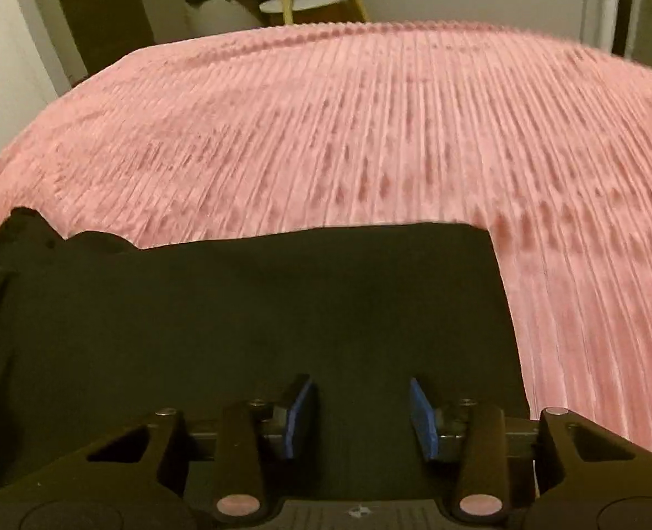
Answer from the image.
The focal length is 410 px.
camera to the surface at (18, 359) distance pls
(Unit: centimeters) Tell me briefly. The z-distance from the camera to the surface at (18, 359) is 17.0 cm.
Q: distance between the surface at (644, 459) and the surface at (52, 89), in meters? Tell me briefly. The 3D distance between the surface at (644, 459) and the surface at (52, 89) comes to 1.676 m.
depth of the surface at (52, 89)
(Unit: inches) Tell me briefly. Along the camera's viewing axis, the surface at (52, 89) is 45.9 in out.
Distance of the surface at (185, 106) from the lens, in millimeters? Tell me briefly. Measured from the camera, the surface at (185, 106) is 370 mm away.
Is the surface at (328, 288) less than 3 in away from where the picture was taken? No
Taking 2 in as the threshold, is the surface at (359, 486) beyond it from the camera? Yes
